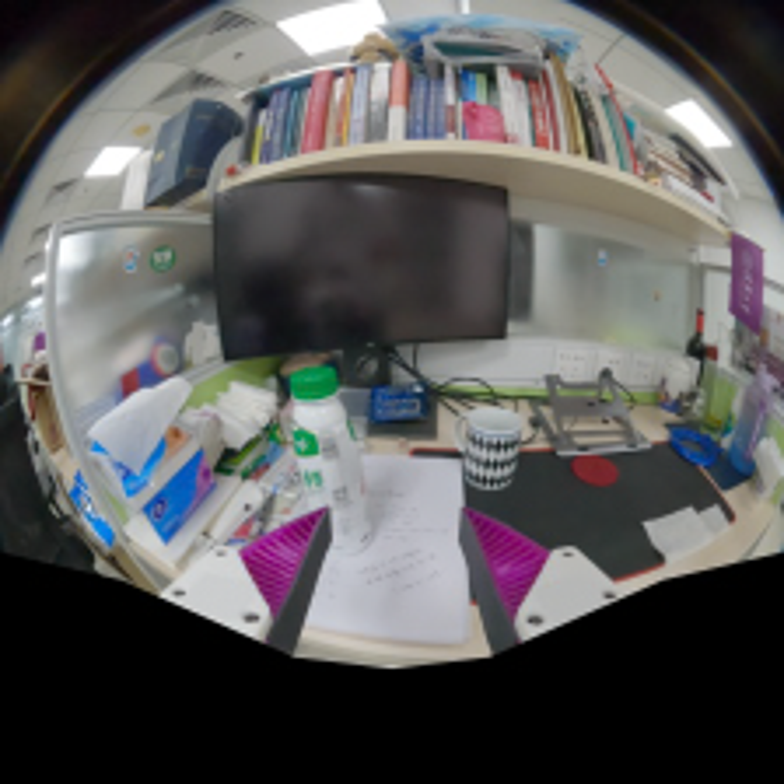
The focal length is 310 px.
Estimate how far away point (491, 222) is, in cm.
61.6
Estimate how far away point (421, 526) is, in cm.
38.1
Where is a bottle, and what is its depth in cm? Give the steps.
Position in the image: (323, 446)
Edges: (303, 467), (358, 453)
Apparent span = √((358 - 303)² + (467 - 453)²) = 57 px
Physical span ≈ 5.3 cm
Distance from the camera = focal length · physical span / apparent span = 310 · 5.3 / 57 = 28.8 cm
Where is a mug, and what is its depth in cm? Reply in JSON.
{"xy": [491, 442], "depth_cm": 41.2}
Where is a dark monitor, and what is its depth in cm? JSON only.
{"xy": [358, 260], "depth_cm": 60.1}
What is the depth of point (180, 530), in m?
0.316
